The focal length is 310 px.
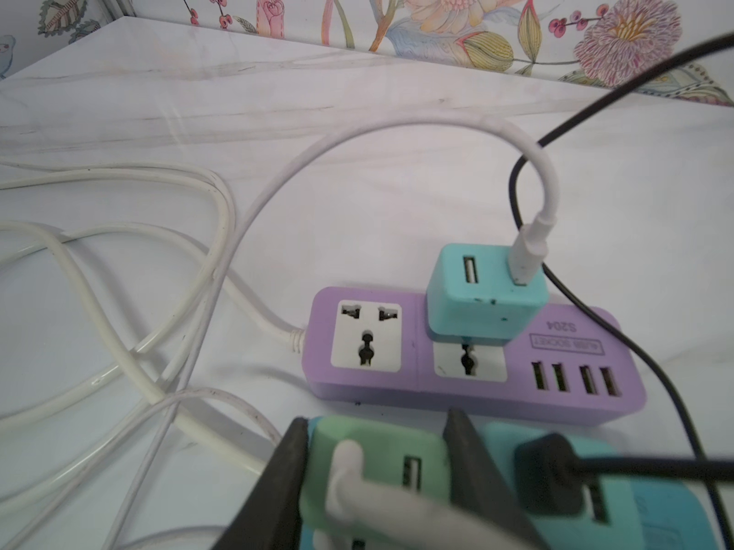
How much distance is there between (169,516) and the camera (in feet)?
0.455

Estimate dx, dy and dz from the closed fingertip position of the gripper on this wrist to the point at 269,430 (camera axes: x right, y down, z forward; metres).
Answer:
(-0.049, 0.025, 0.059)

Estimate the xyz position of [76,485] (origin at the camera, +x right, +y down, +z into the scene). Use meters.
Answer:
(-0.132, 0.089, 0.142)

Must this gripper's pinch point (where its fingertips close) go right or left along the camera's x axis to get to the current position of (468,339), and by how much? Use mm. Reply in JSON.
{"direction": "right", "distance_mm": 48}

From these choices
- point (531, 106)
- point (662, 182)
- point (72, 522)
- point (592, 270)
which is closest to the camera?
point (72, 522)

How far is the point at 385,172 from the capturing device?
26.0 centimetres

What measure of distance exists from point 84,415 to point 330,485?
0.160 meters

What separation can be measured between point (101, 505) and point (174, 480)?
3.1 cm

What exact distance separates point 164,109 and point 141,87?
6.2cm

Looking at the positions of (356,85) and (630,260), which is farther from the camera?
(356,85)

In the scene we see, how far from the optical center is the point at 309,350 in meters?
0.149

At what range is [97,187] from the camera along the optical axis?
0.819 ft

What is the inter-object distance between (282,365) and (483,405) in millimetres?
106

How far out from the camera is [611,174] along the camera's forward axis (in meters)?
0.261

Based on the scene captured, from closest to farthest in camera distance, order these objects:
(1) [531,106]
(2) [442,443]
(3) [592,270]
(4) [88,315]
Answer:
(2) [442,443]
(4) [88,315]
(3) [592,270]
(1) [531,106]

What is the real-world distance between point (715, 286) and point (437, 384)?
208 mm

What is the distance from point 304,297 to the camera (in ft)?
0.644

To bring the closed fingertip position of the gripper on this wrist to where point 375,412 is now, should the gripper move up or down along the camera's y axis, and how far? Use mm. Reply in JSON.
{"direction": "down", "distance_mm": 18}

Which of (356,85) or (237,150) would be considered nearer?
(237,150)

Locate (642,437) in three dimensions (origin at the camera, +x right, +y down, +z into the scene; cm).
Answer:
(13.6, 7.5, 15.7)

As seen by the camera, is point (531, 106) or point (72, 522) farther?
point (531, 106)

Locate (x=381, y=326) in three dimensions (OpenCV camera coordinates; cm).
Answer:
(0.7, 2.4, 15.7)

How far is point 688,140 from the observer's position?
0.287 metres

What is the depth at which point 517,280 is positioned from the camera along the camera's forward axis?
122 mm

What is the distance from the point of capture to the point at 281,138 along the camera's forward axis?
0.286m

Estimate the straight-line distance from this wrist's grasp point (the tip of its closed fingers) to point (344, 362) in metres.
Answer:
0.051
